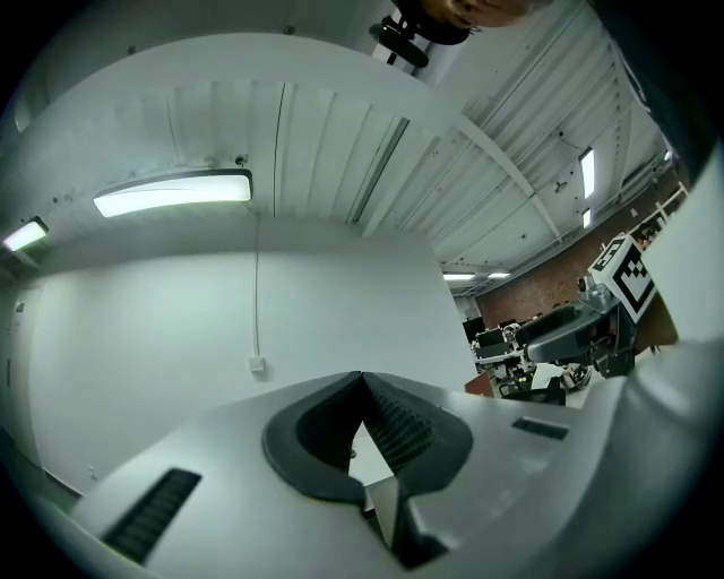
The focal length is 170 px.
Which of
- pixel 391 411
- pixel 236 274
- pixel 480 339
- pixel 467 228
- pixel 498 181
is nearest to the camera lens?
pixel 391 411

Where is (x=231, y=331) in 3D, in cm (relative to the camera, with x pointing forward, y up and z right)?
(94.5, -27.5, -85.5)

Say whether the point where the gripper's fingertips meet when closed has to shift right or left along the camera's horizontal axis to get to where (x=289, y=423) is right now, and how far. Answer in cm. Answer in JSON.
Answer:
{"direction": "left", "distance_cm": 3.3}

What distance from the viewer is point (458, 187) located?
1595mm

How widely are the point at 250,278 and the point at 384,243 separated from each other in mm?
1340

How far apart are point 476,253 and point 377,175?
2941 millimetres

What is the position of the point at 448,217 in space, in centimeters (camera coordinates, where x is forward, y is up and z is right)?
(204.7, 96.9, 115.2)

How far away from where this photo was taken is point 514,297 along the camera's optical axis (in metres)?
4.74

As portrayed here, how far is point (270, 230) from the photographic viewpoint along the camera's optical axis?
53.97 inches

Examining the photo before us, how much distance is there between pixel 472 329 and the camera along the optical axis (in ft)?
14.82

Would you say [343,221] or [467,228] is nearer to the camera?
[343,221]

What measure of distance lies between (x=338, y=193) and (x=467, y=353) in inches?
83.19

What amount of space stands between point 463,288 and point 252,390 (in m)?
5.66

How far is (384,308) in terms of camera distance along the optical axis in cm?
147.5

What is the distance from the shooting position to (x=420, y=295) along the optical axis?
170.8 cm

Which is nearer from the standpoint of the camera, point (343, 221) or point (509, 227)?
point (343, 221)

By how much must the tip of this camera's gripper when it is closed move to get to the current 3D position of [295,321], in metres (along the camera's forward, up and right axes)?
(1.038, -0.170, -0.475)

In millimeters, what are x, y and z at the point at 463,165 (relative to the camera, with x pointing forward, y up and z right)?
(1340, 1245, 1007)

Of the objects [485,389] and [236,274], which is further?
[485,389]

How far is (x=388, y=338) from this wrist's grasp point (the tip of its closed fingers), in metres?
1.32

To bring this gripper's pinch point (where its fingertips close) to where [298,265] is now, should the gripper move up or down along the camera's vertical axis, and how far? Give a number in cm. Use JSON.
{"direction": "up", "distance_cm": 25.6}

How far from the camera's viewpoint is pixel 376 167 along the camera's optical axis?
1274 millimetres

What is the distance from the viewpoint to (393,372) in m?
1.25

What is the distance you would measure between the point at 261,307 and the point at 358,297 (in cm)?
74.2

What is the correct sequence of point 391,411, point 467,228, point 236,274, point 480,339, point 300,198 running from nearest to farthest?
point 391,411, point 236,274, point 300,198, point 467,228, point 480,339

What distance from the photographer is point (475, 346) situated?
333.1 cm

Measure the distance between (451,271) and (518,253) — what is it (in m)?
2.31
